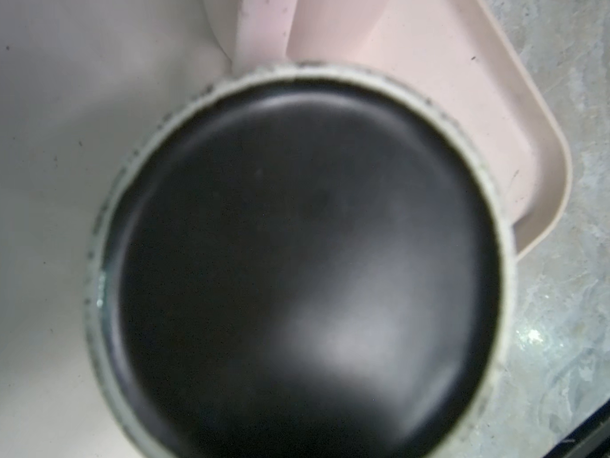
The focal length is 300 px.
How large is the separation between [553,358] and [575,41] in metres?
0.158

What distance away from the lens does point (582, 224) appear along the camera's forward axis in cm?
17.8

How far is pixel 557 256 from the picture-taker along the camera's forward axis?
0.177 metres

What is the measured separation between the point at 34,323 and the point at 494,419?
24.8 cm

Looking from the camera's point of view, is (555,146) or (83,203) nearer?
(83,203)

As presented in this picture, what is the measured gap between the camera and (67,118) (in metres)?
0.130

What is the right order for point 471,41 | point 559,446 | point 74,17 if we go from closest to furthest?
point 74,17 < point 471,41 < point 559,446

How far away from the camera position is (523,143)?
16.6cm

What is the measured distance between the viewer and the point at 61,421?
5.19 inches

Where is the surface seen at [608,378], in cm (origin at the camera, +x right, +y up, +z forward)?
(17.5, -8.2, 18.5)

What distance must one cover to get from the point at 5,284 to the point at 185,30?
13.9cm

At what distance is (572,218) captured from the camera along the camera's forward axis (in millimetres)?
177

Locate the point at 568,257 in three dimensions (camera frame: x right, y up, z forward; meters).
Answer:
(0.144, -0.015, 0.178)

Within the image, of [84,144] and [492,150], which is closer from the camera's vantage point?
[84,144]

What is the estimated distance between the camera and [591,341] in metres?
0.182

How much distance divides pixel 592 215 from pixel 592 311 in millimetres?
51

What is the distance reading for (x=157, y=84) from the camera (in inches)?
5.37
